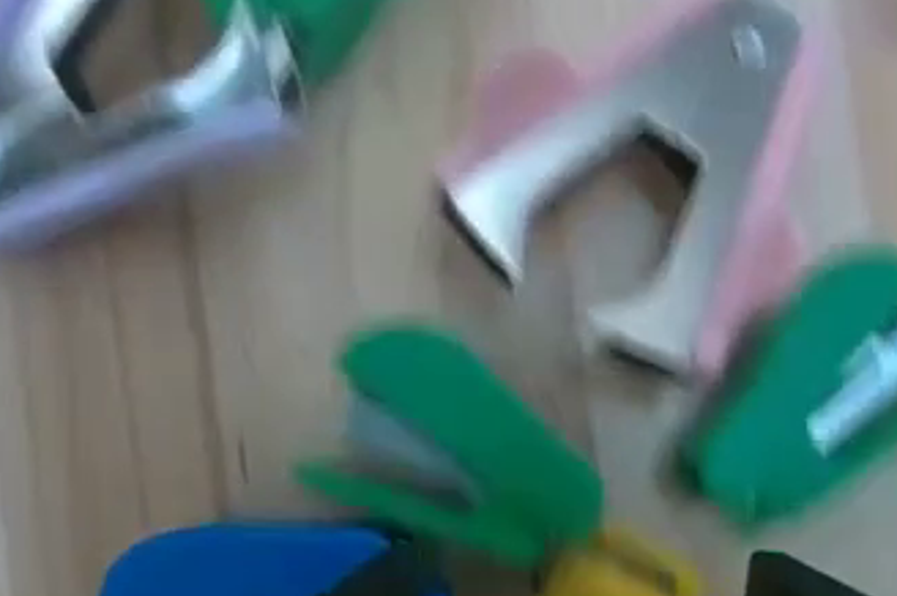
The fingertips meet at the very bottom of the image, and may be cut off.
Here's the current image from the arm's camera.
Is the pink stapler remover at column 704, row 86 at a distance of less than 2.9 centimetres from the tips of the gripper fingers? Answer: Nope
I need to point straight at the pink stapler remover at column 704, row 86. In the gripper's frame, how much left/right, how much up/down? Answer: 1.6 centimetres right and 5.7 centimetres up
